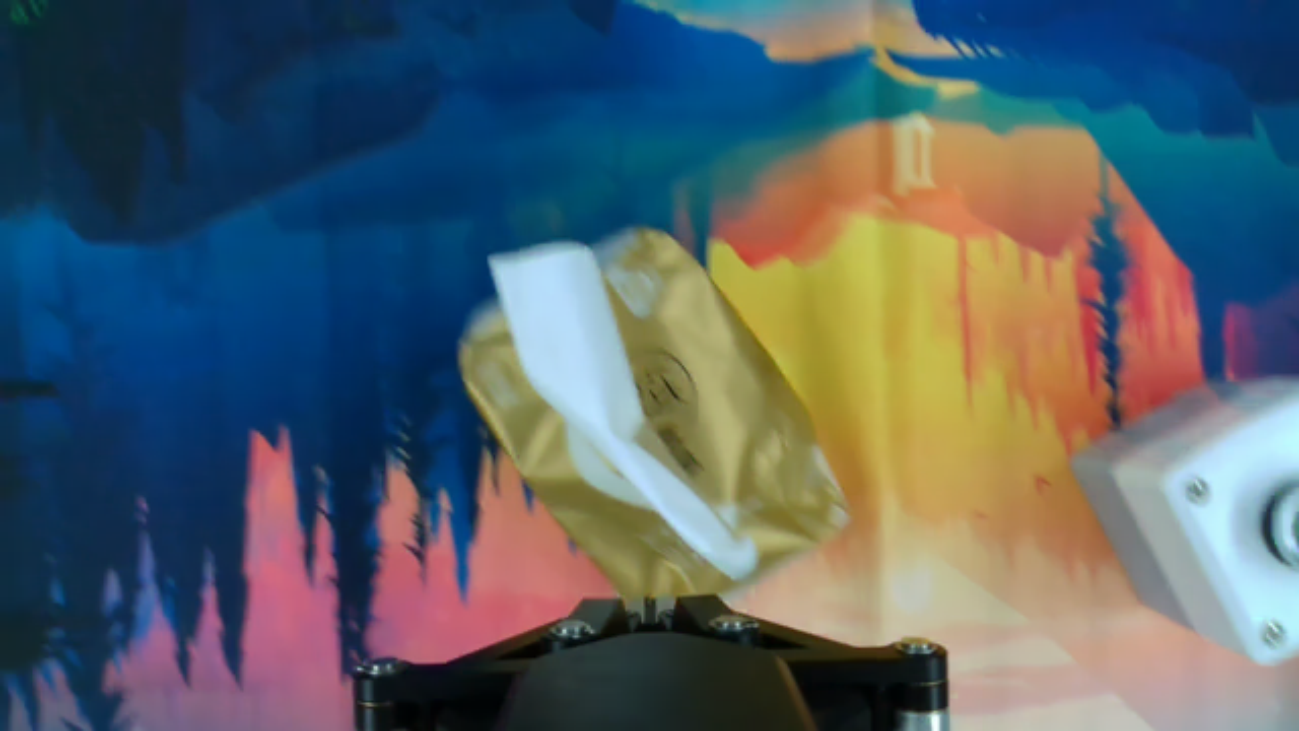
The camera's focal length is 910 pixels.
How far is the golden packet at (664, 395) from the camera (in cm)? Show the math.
Real size ~ 9.6 cm
Edges: (532, 487), (753, 335)
Size in the image = sqrt((753 - 532)**2 + (487 - 335)**2) = 268 px
Depth = focal length * real size / size in the image = 910 * 9.6 / 268 = 32.6 cm
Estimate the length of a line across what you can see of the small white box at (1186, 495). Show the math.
Real size ~ 8.6 cm
Edges: (1186, 394), (1186, 626)
Size in the image = 626 - 394 = 232 px
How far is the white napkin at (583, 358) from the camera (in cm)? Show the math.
Real size ~ 10.6 cm
Edges: (524, 250), (686, 544)
Size in the image = sqrt((686 - 524)**2 + (544 - 250)**2) = 336 px
Depth = focal length * real size / size in the image = 910 * 10.6 / 336 = 28.7 cm
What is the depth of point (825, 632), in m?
0.37
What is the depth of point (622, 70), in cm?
36.7
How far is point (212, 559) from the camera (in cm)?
37.1
